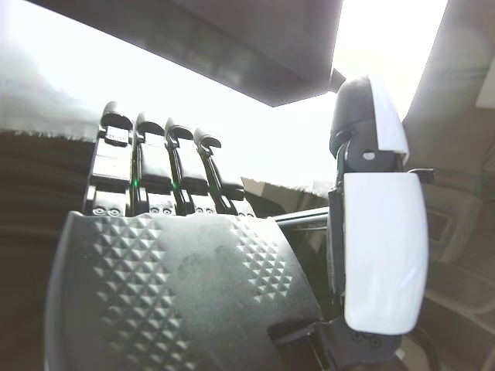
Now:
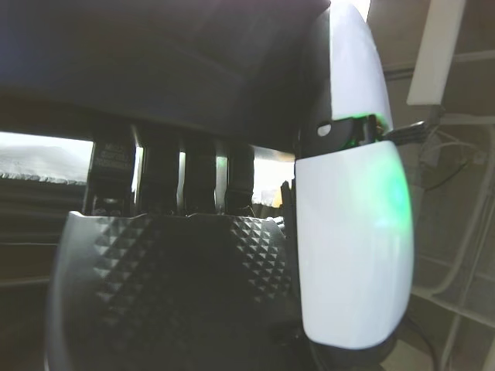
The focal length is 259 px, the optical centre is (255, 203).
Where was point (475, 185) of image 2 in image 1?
out of view
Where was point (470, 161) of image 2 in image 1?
out of view
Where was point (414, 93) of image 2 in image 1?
[484, 96]
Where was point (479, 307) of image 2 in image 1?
out of view
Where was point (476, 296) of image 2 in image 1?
out of view
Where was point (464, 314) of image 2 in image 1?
out of view
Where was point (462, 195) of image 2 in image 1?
out of view
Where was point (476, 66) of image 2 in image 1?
out of view
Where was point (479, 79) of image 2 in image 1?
out of view
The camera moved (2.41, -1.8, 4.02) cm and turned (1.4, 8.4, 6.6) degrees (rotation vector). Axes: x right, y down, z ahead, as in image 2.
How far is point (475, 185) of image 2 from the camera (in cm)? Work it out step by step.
Match in image 1: out of view, so can't triangulate
Depth by eye ≈ 173.3 cm
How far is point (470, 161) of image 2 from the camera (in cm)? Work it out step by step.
Match in image 1: out of view, so can't triangulate
Depth by eye ≈ 174.0 cm
